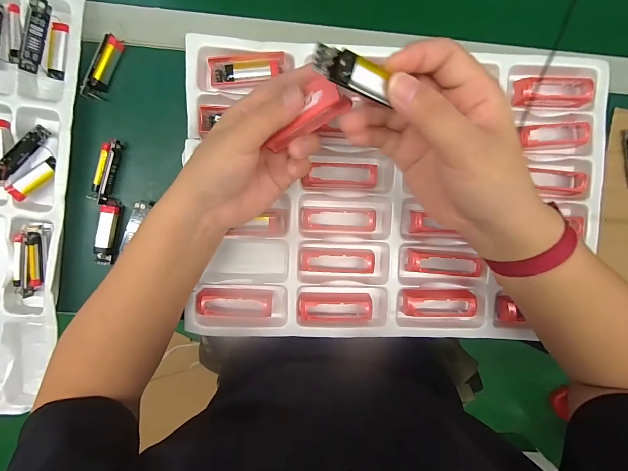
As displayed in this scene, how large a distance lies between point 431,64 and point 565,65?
30.7cm

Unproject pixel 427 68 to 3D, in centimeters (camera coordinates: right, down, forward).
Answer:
(7.0, -10.3, 20.9)

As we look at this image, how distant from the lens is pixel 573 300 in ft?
0.89

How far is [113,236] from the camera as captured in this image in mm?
365

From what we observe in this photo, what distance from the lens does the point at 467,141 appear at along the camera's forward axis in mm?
196

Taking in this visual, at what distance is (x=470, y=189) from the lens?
20.9 centimetres

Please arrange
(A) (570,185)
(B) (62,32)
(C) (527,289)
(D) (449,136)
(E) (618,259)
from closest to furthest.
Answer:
(D) (449,136) < (C) (527,289) < (B) (62,32) < (A) (570,185) < (E) (618,259)

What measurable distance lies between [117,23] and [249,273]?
300 mm

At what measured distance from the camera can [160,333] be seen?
1.083ft

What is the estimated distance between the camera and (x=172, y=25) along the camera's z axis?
0.38 metres

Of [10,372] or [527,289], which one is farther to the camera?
[10,372]

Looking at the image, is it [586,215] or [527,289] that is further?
[586,215]

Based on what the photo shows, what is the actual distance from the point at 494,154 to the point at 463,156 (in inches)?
0.91

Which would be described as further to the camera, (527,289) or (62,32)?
(62,32)

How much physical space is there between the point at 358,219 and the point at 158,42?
300 mm

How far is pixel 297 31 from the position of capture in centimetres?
36.7

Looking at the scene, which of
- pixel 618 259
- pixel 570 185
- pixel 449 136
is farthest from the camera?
pixel 618 259

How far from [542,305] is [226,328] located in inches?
11.94

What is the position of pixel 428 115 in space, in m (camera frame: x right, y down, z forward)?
(0.067, -0.070, 0.199)

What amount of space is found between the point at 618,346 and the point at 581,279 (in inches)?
2.51

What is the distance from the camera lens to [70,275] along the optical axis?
1.253 ft

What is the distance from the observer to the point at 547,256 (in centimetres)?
24.7

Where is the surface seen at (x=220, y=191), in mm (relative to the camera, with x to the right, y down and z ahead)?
(-71, -33, 258)
